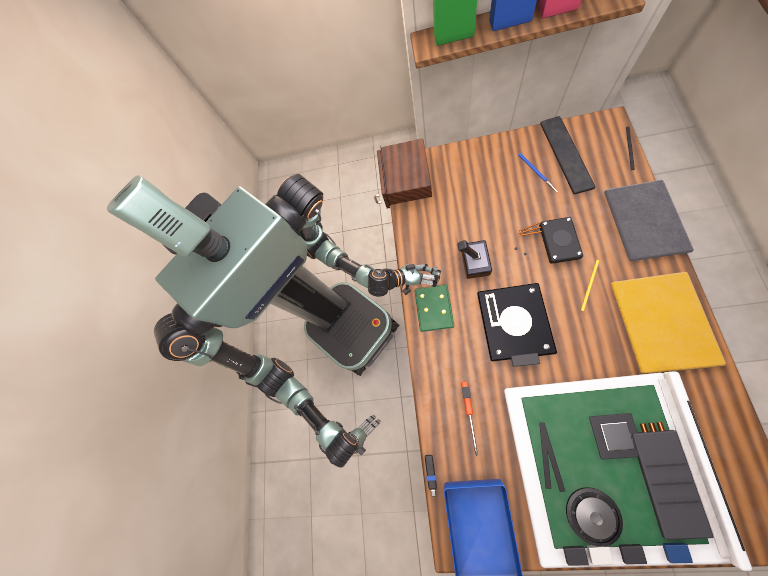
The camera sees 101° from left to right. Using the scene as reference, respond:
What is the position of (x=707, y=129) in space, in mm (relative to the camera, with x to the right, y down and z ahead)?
(2056, -1007, 2027)

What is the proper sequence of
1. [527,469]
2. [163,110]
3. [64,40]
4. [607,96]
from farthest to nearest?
[607,96] → [163,110] → [64,40] → [527,469]

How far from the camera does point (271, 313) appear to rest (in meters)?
2.284

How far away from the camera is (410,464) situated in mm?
1841

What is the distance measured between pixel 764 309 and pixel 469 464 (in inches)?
76.44

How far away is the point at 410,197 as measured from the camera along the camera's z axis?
4.777 feet

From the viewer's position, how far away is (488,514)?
1.078 metres

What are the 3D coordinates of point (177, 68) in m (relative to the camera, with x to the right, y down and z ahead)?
(-1.231, -1.309, 1.902)

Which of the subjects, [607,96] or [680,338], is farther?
[607,96]

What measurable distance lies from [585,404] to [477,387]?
13.98 inches

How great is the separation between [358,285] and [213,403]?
110.9cm

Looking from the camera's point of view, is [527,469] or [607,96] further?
[607,96]

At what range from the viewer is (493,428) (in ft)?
3.780

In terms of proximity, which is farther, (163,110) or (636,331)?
(163,110)

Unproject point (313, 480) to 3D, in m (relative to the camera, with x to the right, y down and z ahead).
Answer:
(-0.423, 1.154, 1.912)

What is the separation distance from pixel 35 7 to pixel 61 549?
1905mm

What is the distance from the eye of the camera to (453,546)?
1067mm

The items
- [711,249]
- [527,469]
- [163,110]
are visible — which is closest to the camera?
[527,469]

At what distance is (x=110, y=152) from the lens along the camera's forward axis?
4.575ft

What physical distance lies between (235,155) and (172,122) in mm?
600

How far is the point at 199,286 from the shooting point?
2.476ft

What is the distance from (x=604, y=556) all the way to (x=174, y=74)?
2936mm

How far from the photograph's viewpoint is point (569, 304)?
1226mm
